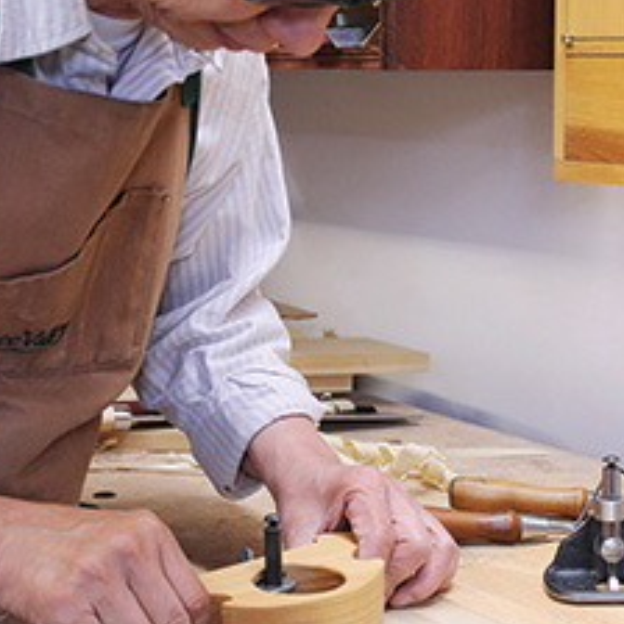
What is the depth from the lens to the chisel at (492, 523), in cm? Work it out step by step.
Edge pixels: (434, 516), (573, 526)
Actual size across the view ~ 14.8 cm
Size in the image = sqrt((573 - 434)**2 + (526 - 516)**2) = 139 px
Focal length ~ 1390 px
Depth = focal length * actual size / size in the image = 1390 * 14.8 / 139 = 148.0 cm
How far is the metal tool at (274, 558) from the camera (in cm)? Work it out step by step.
Edge pixels: (277, 514), (269, 592)
Actual size across the view ~ 6.1 cm
Size in the image = sqrt((277 - 269)**2 + (592 - 514)**2) = 78 px
Depth = focal length * actual size / size in the image = 1390 * 6.1 / 78 = 108.7 cm
